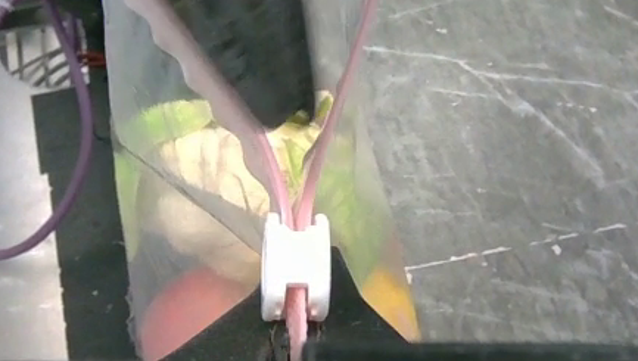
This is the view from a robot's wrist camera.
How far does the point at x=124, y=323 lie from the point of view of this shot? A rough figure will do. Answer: ~46 cm
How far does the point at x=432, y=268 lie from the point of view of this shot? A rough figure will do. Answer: ~49 cm
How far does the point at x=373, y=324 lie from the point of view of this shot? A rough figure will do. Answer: ~9 cm
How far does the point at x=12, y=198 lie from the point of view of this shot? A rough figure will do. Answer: ~48 cm
